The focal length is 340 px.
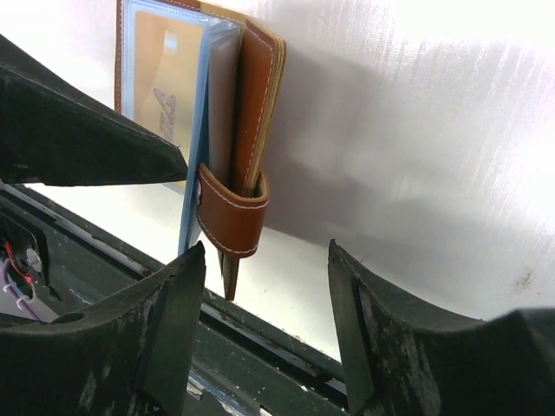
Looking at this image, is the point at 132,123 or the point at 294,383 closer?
the point at 132,123

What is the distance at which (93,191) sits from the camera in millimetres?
271

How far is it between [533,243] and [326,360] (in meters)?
0.13

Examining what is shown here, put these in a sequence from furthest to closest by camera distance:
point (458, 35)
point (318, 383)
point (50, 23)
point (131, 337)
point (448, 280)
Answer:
point (50, 23), point (318, 383), point (448, 280), point (458, 35), point (131, 337)

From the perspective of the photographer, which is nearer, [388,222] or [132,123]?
[132,123]

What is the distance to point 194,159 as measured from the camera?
0.11 meters

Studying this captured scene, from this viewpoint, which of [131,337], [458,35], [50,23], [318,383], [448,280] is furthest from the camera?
[50,23]

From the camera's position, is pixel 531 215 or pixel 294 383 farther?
pixel 294 383

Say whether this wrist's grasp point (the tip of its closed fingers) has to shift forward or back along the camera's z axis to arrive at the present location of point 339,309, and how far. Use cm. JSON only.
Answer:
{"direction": "back", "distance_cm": 2.8}

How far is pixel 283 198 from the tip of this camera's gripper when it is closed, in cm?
3.6

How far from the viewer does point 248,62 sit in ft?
0.38

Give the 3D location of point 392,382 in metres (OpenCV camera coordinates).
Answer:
(0.022, 0.034, 0.066)

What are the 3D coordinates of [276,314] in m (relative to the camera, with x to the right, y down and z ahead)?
(-0.002, 0.062, 0.203)

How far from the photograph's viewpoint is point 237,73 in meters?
0.12

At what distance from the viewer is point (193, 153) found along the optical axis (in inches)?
4.46

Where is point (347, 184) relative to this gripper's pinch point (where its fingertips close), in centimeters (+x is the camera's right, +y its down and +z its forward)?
(3.6, -3.1, 0.4)

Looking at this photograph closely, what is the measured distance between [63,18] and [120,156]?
0.569ft

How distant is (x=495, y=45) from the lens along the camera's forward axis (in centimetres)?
10.9

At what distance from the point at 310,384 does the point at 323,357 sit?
27 mm

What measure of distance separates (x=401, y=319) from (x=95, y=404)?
62mm

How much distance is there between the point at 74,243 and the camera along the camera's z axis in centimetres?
32.2

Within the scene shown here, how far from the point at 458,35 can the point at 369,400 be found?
0.384 ft

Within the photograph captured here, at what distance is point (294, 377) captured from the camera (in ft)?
0.72

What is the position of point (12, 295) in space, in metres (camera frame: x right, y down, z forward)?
(-0.366, 0.117, 0.461)

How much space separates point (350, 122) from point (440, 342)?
0.367 ft

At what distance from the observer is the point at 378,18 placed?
12.5 cm

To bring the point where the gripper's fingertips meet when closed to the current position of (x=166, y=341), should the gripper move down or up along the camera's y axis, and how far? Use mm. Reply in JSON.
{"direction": "down", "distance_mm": 18}
